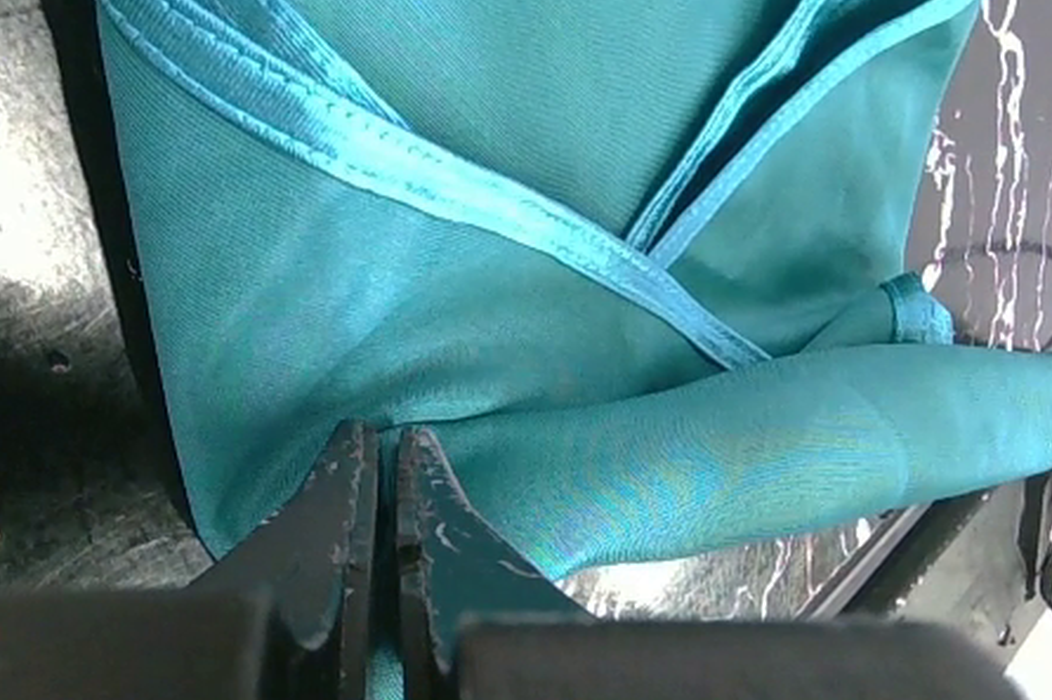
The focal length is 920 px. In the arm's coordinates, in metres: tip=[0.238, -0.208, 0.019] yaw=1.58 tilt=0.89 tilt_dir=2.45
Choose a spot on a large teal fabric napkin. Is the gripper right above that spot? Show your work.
Large teal fabric napkin: pixel (531, 71)
Where the gripper would land: (381, 442)
Offset right in the picture: about 0.038 m
Offset up in the picture: about 0.061 m
Picture right, in the arm's axes = (cos(yaw), sin(yaw)) = (cos(1.58), sin(1.58)) = (-0.009, 1.000)
Picture up, in the arm's axes = (-sin(yaw), cos(yaw)) = (-1.000, -0.009)
Move = offset right * picture right + offset up * picture up = 0.038 * (-0.009, 1.000) + 0.061 * (-1.000, -0.009) = (-0.061, 0.037) m
New position = tip + move = (0.238, -0.208) + (-0.061, 0.037) = (0.177, -0.171) m
Distance to move = sqrt((-0.061)^2 + 0.037^2) = 0.071 m
Lined up (within 0.02 m)? 0.071 >= 0.02, so no
